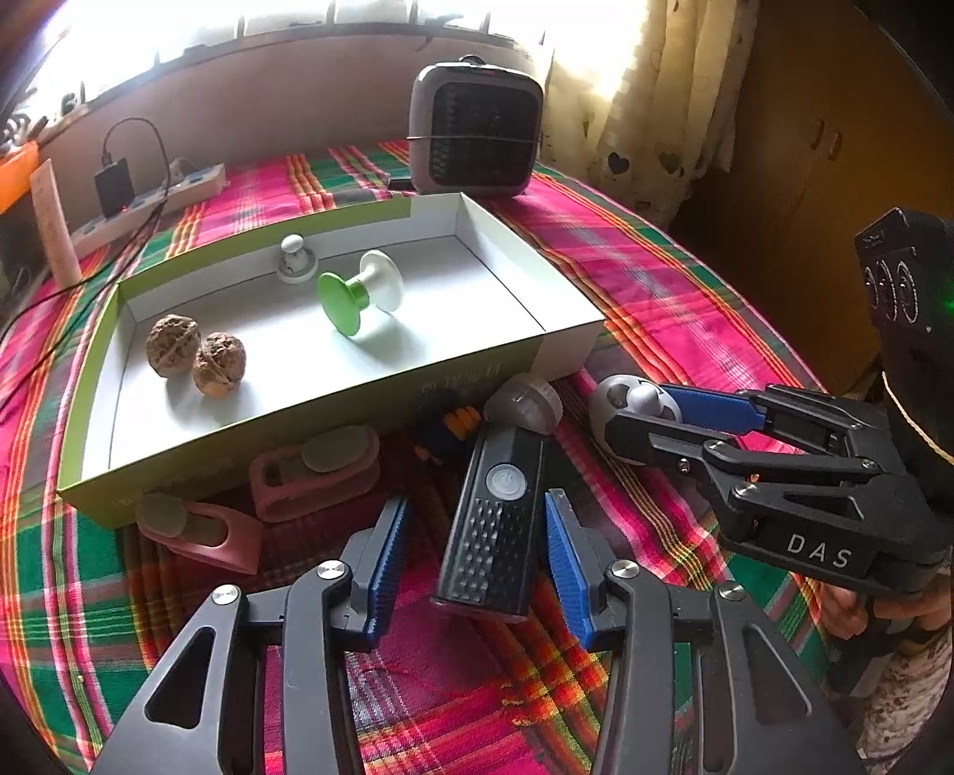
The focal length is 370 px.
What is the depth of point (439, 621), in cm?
10.4
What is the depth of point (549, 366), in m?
0.159
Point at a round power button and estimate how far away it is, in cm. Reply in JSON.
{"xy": [505, 480], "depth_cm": 11.6}
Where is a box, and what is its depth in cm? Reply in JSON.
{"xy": [485, 313], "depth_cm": 19.6}
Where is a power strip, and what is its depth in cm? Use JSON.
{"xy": [203, 184], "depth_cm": 26.9}
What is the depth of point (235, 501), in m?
0.114
